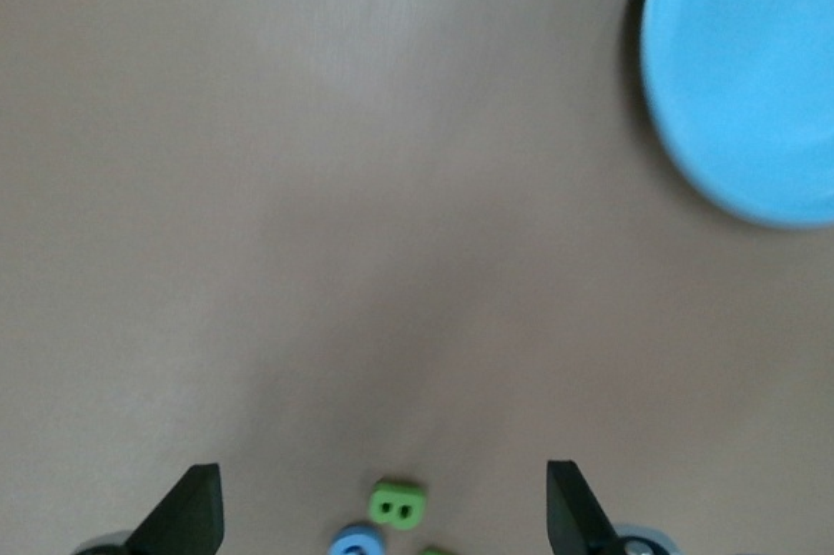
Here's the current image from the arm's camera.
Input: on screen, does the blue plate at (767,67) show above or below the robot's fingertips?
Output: Above.
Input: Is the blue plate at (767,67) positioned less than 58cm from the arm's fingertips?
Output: Yes.
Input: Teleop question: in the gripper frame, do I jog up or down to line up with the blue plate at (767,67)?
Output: Up.
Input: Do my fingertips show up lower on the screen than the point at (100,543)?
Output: No.
